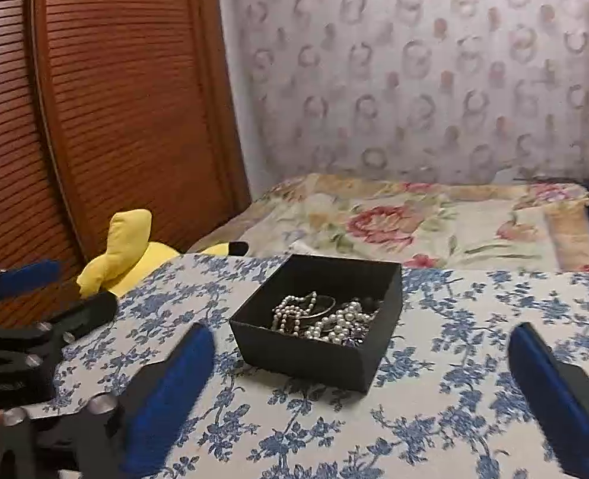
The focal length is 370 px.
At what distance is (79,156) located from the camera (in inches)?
34.24

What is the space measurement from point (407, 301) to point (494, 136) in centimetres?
186.3

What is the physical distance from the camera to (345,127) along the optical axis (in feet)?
7.106

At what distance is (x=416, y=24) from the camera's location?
5.618 feet

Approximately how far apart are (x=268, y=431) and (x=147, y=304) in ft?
0.960

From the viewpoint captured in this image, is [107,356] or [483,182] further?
[483,182]

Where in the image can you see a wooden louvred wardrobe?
(37,94)

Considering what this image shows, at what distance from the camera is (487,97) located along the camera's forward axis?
1.728m

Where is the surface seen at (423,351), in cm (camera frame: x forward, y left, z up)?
(31.8, -11.8, -10.7)

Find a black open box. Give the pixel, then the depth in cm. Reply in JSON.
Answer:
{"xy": [304, 358], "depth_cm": 29.9}

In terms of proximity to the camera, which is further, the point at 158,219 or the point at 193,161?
the point at 193,161

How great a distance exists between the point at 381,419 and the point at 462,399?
6.9cm

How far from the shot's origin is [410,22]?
1721 millimetres

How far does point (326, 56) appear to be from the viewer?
2.008m

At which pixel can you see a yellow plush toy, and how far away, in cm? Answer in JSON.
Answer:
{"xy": [126, 253], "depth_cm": 73.9}

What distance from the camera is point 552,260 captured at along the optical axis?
0.800 metres

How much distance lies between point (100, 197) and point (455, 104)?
72.02 inches

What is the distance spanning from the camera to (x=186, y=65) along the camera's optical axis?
4.028ft

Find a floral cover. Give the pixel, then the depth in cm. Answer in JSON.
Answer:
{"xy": [422, 218], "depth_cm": 119.7}

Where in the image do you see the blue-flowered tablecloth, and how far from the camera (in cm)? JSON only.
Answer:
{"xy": [422, 420], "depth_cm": 24.9}

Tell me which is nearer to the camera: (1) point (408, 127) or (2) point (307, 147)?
(1) point (408, 127)

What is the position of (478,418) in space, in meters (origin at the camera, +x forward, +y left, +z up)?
(0.233, -0.136, -0.142)
